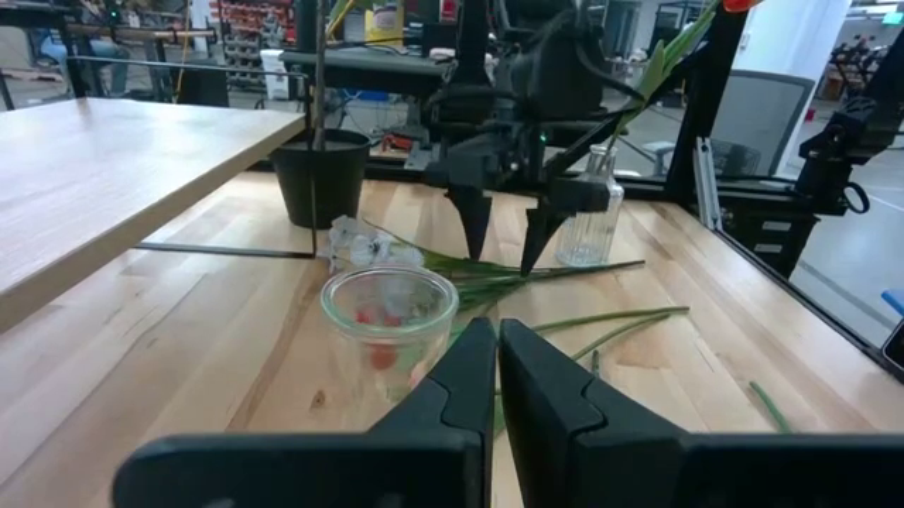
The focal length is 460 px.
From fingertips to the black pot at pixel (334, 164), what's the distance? about 17.2 inches
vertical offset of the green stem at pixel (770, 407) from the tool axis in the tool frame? down: 6.1 inches
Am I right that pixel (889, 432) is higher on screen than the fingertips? no
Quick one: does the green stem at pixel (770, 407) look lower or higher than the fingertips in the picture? lower
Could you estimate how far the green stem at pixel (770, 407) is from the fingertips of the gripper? about 12.4 inches
